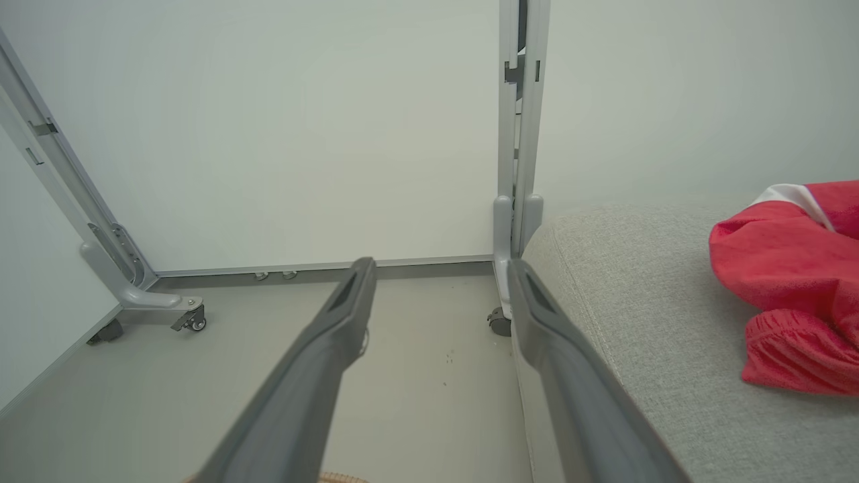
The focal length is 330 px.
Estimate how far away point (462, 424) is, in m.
0.557
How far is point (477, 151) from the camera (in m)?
0.686
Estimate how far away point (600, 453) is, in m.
0.054
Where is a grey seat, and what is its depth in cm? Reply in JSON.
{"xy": [619, 259], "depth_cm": 34.0}
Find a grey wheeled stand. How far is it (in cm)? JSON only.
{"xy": [135, 299], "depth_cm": 78.0}
